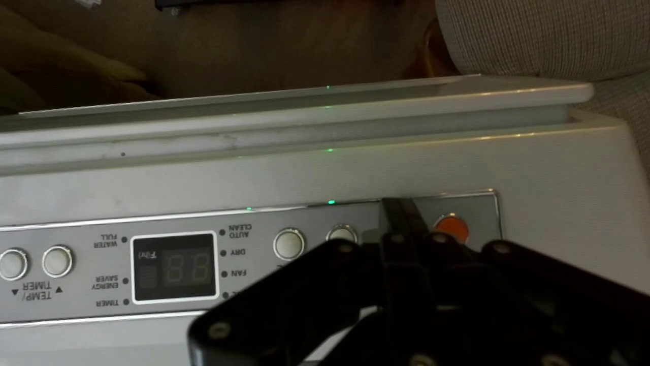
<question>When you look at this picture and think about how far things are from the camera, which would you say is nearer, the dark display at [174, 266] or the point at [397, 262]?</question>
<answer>the point at [397, 262]</answer>
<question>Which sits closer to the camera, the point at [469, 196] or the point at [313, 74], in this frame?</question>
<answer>the point at [469, 196]</answer>
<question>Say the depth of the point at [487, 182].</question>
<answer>around 18.0 cm</answer>
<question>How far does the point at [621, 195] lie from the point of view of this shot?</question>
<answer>around 17.8 cm</answer>
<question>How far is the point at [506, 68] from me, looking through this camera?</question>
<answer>around 51.2 cm</answer>
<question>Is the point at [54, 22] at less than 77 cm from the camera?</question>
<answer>no</answer>
